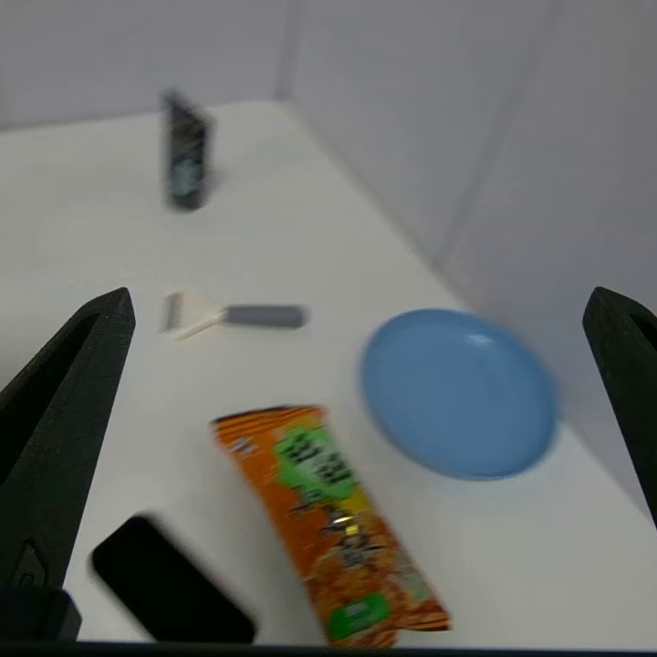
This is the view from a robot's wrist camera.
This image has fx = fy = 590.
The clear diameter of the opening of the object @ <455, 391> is 184 mm.
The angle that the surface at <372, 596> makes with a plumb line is 81°.
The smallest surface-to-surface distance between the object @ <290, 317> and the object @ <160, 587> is 189 mm.
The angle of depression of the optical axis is 47°.
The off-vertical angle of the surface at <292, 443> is 78°.
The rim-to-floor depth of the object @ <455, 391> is 17 mm.
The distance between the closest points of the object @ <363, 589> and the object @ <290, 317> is 110 mm.
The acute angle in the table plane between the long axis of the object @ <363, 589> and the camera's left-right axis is 59°.
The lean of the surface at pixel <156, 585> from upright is 88°.
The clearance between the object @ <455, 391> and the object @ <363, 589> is 60 mm.
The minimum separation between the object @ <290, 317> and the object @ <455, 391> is 69 mm.
